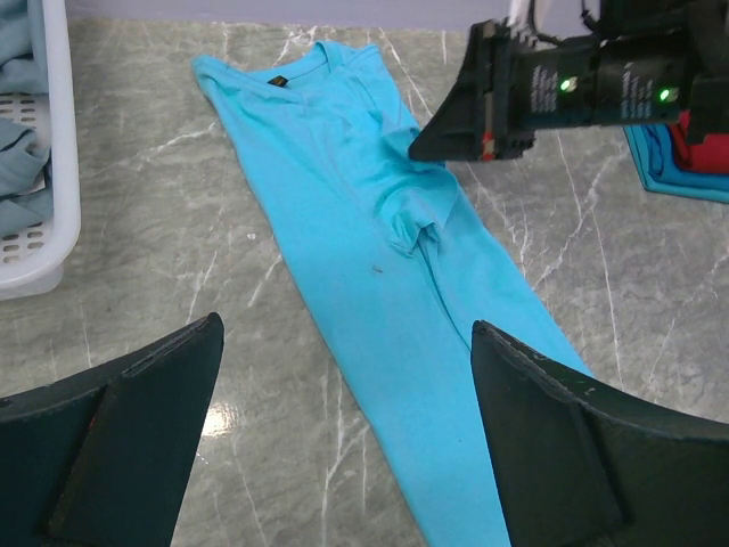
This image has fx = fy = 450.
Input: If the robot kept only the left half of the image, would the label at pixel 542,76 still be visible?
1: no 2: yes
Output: 1
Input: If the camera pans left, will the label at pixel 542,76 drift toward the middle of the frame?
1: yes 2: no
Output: 2
